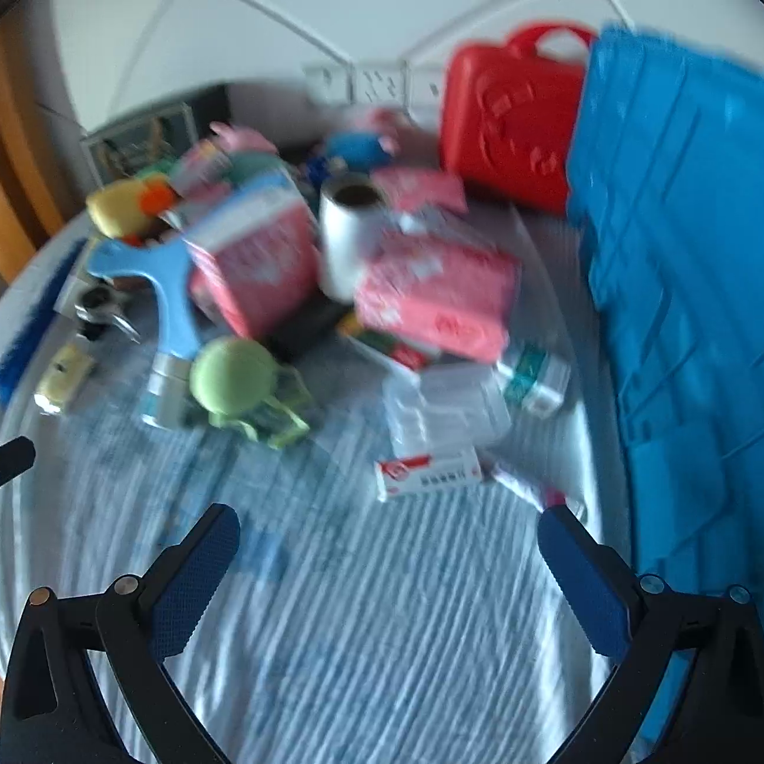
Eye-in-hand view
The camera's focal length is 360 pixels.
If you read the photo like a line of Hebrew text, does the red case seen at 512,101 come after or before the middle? Before
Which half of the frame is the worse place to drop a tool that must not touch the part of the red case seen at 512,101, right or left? Right
